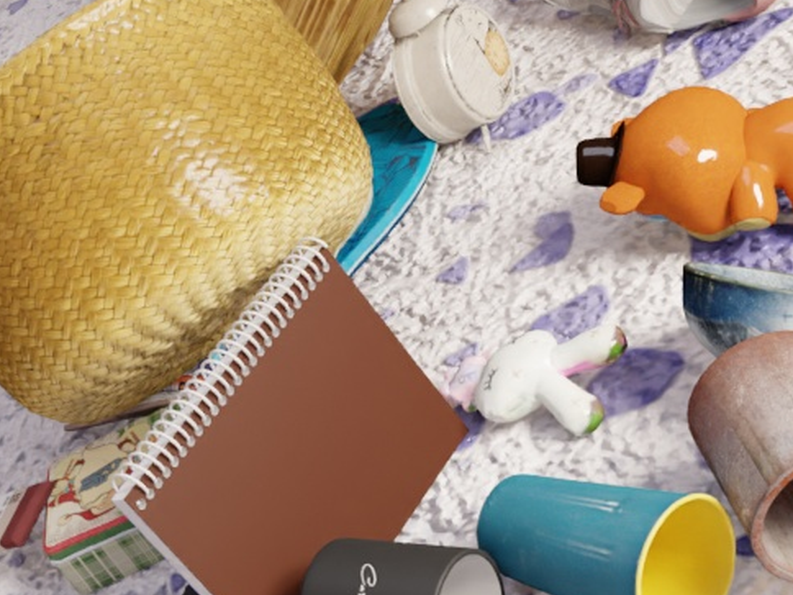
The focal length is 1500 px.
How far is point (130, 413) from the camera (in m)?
1.14
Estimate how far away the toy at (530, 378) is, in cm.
95.1
